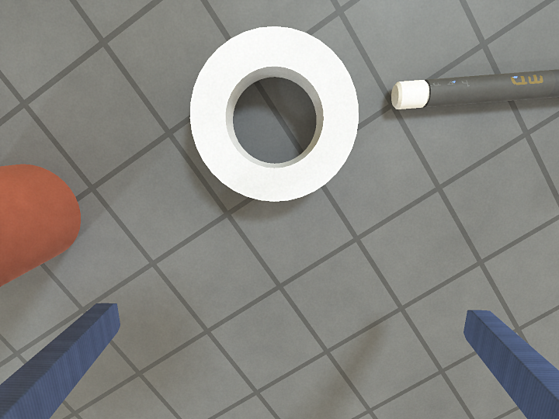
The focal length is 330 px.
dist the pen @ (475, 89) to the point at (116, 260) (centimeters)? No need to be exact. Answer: Roughly 15 cm
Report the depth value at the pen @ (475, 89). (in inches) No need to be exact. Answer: Roughly 4 in
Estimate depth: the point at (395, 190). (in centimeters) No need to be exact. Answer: Roughly 13 cm
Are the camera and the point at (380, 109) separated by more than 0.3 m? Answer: Nope
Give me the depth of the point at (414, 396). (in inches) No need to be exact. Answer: Roughly 6 in
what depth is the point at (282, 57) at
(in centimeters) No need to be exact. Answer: Roughly 10 cm
